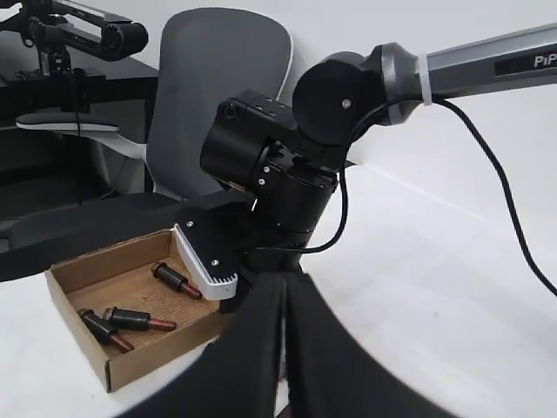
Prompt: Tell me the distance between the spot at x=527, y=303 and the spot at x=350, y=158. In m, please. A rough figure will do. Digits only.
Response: 0.48

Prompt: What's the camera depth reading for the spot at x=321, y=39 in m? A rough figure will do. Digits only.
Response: 0.93

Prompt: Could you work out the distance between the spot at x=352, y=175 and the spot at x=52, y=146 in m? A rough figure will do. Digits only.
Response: 1.92

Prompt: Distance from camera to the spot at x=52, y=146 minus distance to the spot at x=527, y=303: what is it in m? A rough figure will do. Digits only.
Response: 1.68

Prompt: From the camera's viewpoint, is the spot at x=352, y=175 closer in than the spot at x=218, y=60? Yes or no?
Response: yes

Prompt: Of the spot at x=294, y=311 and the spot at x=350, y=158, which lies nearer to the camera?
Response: spot at x=294, y=311

